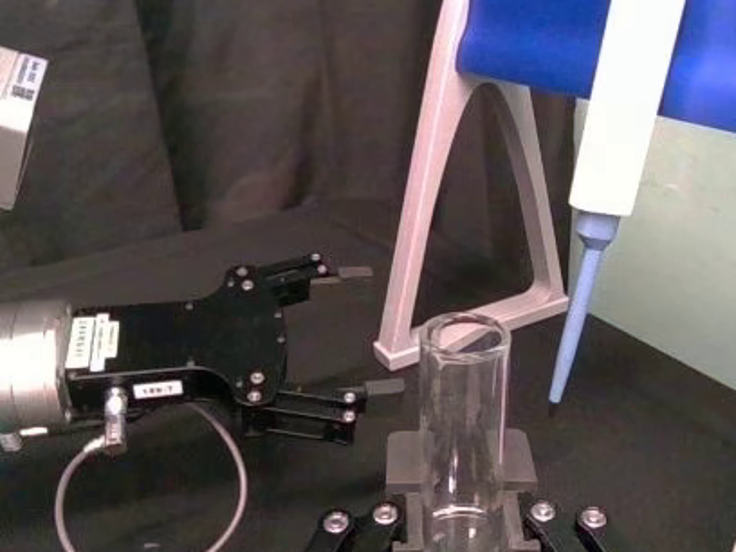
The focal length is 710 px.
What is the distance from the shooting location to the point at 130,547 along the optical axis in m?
0.382

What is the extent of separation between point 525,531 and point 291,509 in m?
0.277

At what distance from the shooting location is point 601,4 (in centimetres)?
34.0

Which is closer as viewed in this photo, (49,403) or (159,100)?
(49,403)

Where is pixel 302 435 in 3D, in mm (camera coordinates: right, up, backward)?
(-30, -74, -339)

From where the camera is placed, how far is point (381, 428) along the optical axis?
45.9 centimetres

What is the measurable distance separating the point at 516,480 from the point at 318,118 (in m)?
0.693

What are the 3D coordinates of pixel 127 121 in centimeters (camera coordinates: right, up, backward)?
(-23.6, 15.2, -70.1)

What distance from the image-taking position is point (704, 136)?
75.9cm

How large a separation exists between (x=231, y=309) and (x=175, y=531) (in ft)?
0.421

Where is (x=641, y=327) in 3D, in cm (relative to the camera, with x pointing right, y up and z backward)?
(36.6, -6.8, -93.8)

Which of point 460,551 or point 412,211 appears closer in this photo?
point 460,551

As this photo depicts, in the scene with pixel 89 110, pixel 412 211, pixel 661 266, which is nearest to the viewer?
pixel 412 211

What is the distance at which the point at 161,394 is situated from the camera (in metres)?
0.331

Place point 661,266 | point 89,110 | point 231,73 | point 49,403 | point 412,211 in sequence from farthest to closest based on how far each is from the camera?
point 661,266
point 231,73
point 89,110
point 412,211
point 49,403

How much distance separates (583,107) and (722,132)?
17.0cm

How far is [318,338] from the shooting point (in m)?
0.560

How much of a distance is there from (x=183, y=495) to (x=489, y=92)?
1.046 ft

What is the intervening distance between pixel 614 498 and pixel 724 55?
9.67 inches

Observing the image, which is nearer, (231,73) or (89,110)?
(89,110)

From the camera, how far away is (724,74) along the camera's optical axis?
0.927 ft

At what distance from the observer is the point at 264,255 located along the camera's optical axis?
0.711 m

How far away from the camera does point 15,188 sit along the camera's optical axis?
0.241 meters
